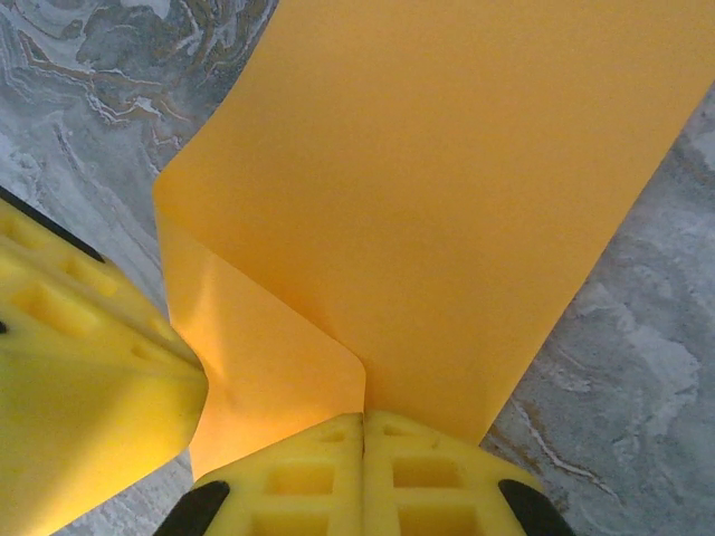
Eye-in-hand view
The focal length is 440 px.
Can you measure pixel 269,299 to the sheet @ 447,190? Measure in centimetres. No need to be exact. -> Around 5cm.
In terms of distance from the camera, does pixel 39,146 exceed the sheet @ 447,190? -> Yes.
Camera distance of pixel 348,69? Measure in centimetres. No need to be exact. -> Around 10cm.
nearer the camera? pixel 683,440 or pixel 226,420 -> Pixel 683,440.
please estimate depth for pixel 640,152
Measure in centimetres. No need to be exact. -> Around 8cm.
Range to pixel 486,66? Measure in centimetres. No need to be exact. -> Around 9cm.
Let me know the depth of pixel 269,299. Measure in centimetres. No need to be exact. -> Around 11cm.
